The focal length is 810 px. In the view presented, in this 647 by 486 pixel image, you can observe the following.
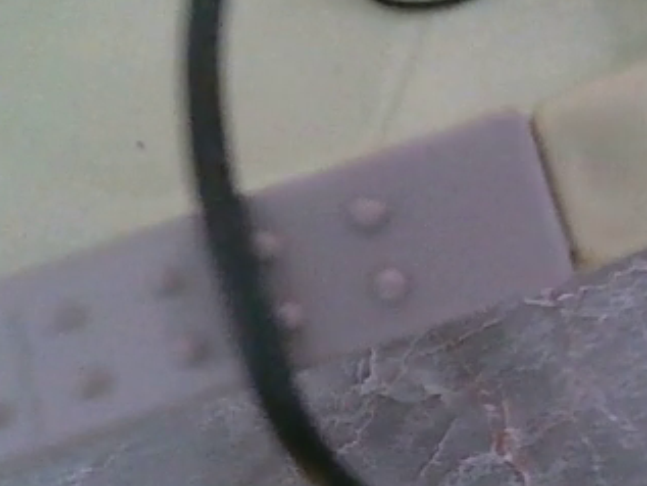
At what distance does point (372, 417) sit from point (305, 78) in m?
0.06

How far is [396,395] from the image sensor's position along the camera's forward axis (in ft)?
0.42

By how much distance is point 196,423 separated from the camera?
0.13 meters

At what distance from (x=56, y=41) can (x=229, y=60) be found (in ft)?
0.09

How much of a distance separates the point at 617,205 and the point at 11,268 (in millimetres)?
111

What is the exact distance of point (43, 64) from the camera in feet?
0.44

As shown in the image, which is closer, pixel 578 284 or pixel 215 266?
pixel 215 266

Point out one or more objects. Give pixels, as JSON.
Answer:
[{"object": "loose black strand", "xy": [264, 358]}]

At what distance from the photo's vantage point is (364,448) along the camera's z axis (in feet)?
0.42

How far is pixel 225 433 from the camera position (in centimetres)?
13.1

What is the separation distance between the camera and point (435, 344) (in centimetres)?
12.8

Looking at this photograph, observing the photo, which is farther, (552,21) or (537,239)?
(552,21)

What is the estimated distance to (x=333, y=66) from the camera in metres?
0.13

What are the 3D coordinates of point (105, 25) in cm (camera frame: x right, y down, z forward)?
(-3.3, -3.3, 13.4)

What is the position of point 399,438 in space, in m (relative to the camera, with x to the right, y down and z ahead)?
(0.012, 0.032, 0.128)

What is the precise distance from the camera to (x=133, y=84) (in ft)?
0.44

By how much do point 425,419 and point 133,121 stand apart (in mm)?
66
